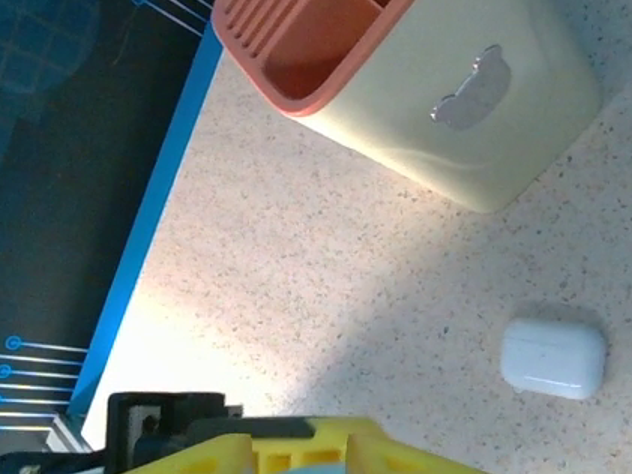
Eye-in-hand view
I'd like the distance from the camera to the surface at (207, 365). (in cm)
57.5 cm
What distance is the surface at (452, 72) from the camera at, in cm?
29.3 cm
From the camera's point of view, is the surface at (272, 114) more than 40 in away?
no
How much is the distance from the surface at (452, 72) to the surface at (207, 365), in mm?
391 mm
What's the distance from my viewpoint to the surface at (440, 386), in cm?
41.4 cm
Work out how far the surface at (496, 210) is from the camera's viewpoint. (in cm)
41.6 cm
